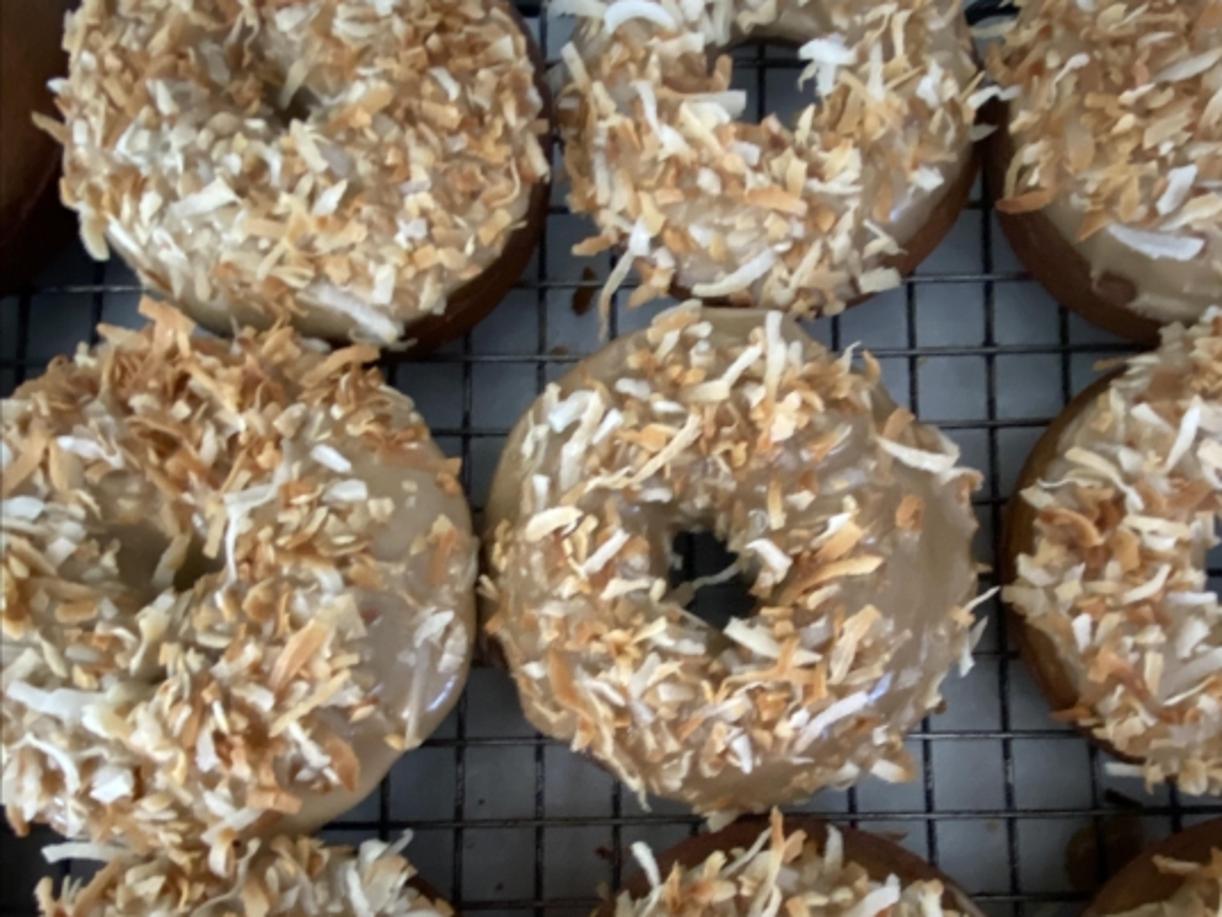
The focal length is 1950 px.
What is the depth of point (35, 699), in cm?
30.6
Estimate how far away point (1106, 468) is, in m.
0.32
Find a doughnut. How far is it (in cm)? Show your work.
Pixel: (780, 521)
Edges: (561, 379), (908, 776)
Span in pixels = √((908 − 561)² + (776 − 379)²) = 527 px
Actual span ≈ 8.6 cm
Distance from the camera = focal length × actual span / span in pixels = 1950 × 8.6 / 527 = 31.8 cm
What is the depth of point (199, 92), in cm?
32.5
